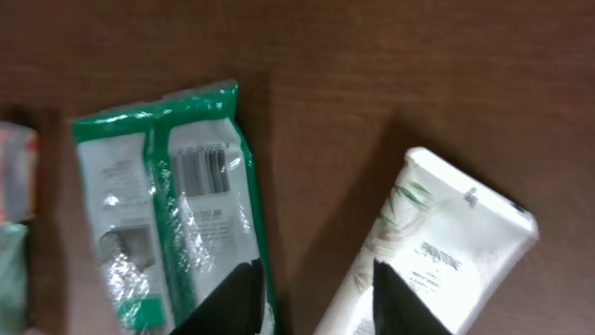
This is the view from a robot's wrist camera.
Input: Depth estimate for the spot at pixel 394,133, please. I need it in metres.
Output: 0.191m
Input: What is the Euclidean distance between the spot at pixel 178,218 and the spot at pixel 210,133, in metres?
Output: 0.058m
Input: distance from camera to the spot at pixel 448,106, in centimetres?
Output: 18.0cm
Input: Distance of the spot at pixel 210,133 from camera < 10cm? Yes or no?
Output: no
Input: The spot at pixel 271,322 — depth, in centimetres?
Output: 21.6cm
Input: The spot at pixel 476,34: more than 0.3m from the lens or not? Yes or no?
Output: no
